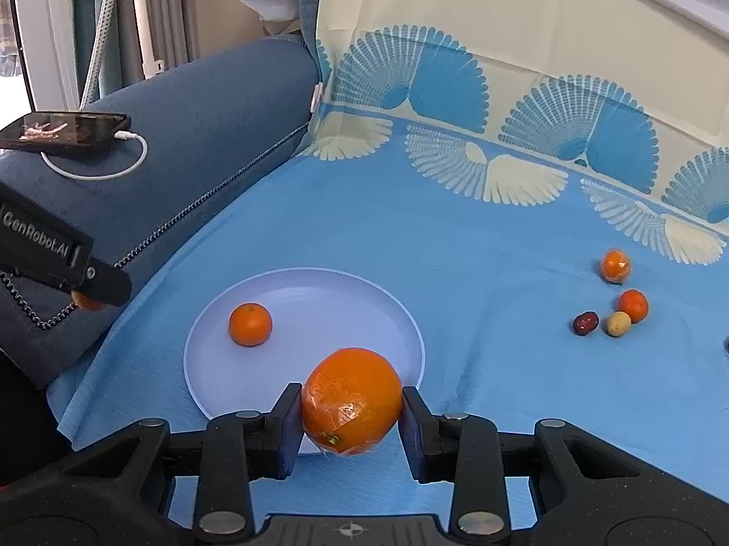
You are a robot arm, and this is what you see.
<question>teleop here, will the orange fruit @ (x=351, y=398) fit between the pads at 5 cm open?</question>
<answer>Yep.</answer>
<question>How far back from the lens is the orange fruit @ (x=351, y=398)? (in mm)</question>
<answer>124</answer>
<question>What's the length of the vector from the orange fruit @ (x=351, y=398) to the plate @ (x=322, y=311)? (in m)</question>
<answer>0.285</answer>
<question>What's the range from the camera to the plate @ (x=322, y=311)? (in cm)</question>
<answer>40.7</answer>
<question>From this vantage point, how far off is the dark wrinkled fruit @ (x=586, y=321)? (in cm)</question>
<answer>39.8</answer>
